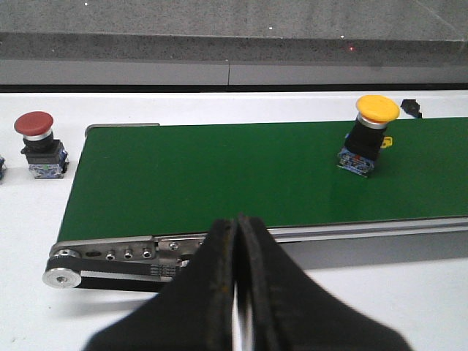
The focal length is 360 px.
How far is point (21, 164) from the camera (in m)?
0.446
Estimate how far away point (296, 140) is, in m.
0.403
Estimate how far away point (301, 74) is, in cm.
59.9
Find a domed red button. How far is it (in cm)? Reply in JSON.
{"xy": [33, 123], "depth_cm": 38.8}
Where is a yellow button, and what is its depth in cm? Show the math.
Pixel: (377, 109)
Endpoints: (357, 108), (398, 108)
Apparent size = 398 - 357 = 41 px
Actual size ≈ 3.7 cm
Depth = focal length · actual size / apparent size = 360 · 3.7 / 41 = 32.5 cm
